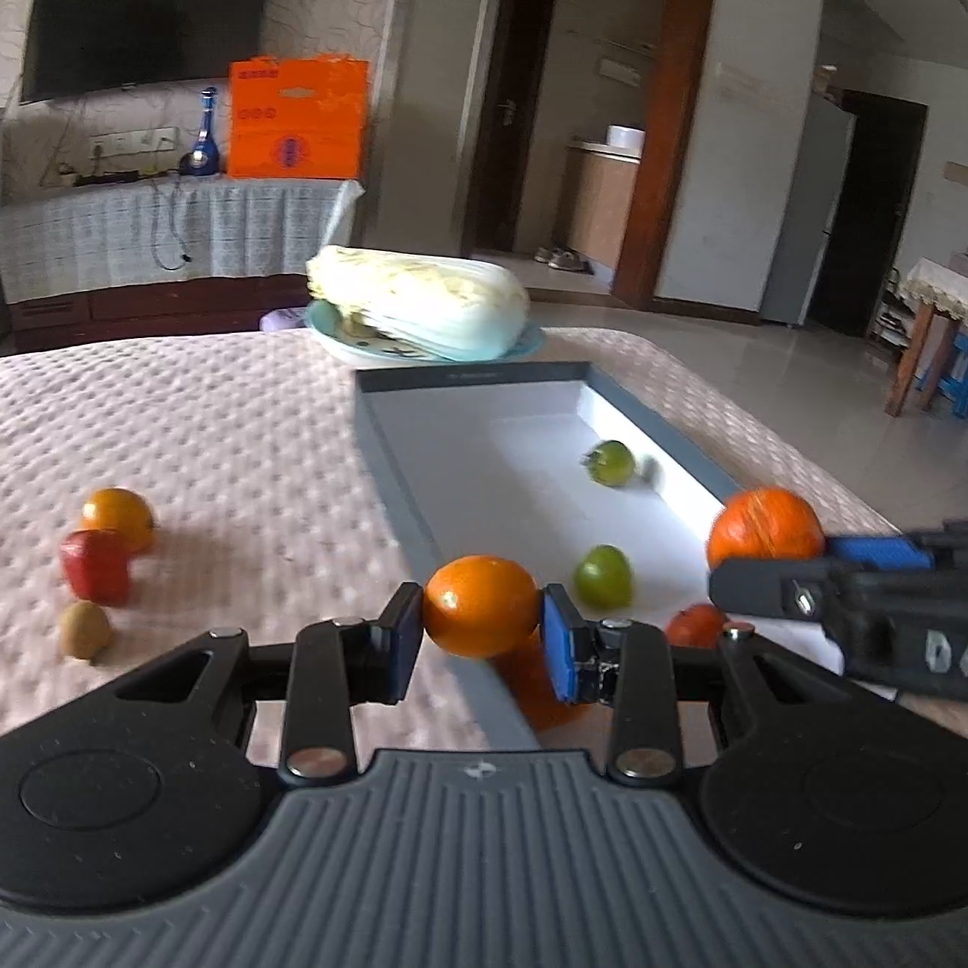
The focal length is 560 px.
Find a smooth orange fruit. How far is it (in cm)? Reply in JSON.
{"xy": [482, 603], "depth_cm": 13.8}
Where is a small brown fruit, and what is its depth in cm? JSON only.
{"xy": [84, 630], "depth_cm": 16.9}
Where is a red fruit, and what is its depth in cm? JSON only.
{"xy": [93, 559], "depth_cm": 18.4}
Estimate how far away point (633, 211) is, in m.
2.48
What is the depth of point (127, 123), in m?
1.39
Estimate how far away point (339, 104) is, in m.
1.31
